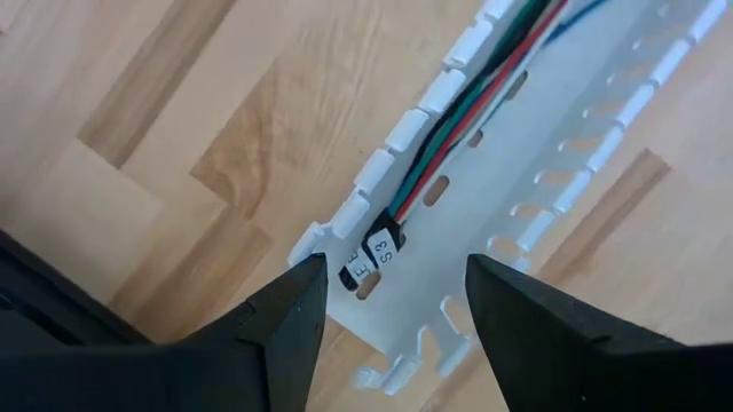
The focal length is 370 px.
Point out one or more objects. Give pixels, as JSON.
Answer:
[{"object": "cables", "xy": [459, 126]}]

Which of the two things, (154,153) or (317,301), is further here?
(154,153)

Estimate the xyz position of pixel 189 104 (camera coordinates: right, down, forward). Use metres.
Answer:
(-0.072, -0.042, 0.148)

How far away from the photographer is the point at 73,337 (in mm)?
129

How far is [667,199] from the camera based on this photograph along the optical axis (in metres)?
0.156

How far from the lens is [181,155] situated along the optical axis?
0.150 meters

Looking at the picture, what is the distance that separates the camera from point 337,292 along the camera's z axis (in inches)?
5.70

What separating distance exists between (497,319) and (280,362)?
2.03 inches

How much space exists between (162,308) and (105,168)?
0.062m

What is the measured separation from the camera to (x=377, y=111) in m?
0.150

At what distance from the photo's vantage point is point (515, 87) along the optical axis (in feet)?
0.449

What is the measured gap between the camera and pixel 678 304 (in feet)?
0.523

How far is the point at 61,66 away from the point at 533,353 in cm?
19.1

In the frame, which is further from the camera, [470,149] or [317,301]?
[470,149]

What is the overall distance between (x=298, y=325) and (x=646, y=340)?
2.39 inches

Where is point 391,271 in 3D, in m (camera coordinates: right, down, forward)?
(0.009, 0.024, 0.145)

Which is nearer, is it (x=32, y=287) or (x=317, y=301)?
(x=317, y=301)

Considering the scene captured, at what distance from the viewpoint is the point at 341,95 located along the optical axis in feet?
0.489
